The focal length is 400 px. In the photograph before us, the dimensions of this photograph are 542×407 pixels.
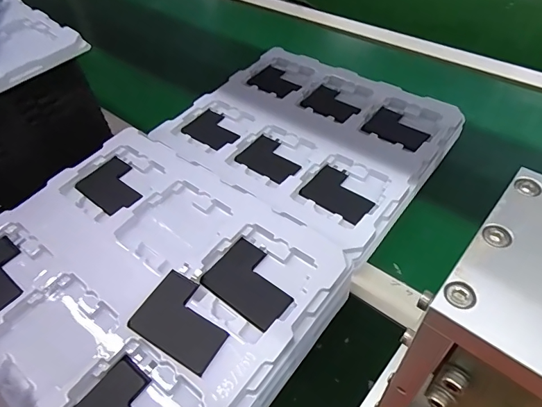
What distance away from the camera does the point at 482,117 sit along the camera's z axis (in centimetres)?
57.4

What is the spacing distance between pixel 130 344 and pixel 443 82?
0.61 meters

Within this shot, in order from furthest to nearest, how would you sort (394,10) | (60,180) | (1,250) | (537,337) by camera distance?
(394,10)
(60,180)
(1,250)
(537,337)

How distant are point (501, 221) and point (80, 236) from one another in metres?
0.36

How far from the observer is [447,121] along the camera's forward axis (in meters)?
0.51

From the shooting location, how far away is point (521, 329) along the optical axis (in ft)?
0.41

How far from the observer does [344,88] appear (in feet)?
1.92

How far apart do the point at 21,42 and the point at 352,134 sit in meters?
0.41

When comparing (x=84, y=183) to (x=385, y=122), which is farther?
(x=385, y=122)

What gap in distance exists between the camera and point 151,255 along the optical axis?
37.2cm

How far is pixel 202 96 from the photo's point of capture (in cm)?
57.5

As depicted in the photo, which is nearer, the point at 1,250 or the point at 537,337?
the point at 537,337

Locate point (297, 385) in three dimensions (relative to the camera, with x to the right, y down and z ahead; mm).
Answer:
(23, 158, 350)

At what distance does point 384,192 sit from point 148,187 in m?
0.26

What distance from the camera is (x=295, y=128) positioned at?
20.91 inches

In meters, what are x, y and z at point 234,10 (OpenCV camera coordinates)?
(-0.086, -0.451, 0.941)

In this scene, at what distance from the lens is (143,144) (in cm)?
47.7

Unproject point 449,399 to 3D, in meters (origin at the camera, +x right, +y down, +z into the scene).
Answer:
(0.073, 0.081, 0.166)

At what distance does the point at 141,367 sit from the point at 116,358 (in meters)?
0.02

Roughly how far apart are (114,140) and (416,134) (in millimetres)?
372

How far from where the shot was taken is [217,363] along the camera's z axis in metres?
0.30

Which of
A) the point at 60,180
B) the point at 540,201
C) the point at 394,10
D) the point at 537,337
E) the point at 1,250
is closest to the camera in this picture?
the point at 537,337
